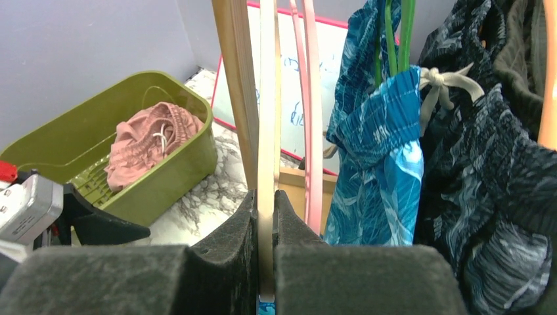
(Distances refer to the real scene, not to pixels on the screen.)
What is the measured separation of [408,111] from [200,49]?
86.7 cm

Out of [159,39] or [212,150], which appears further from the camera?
[159,39]

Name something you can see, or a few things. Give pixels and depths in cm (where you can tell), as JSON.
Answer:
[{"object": "green hanger", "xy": [406, 33]}, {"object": "pink hanger", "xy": [309, 98]}, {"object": "bare beige hanger", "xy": [266, 131]}, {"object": "blue print shorts", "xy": [378, 151], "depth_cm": 18.8}, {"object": "dark navy leaf-print shorts", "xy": [486, 164], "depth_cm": 18.1}]

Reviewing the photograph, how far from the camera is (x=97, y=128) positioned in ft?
2.15

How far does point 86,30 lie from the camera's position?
25.19 inches

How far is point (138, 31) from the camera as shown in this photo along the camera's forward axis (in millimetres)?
746

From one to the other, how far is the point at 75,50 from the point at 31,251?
1.912ft

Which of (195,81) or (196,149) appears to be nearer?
(196,149)

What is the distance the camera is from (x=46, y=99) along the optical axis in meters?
0.63

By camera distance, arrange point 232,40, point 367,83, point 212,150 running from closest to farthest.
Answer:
point 232,40, point 367,83, point 212,150

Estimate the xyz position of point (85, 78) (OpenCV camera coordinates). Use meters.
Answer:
(-0.470, -0.195, 0.681)

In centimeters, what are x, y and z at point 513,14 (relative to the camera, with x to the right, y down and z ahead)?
(19.4, -12.0, 23.3)

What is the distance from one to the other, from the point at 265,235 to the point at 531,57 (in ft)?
0.81

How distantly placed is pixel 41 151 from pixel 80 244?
37.8cm

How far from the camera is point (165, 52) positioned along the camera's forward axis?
0.84m

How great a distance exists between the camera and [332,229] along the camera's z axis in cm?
44.3

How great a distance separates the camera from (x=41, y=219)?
220mm

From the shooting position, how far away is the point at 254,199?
12.4cm
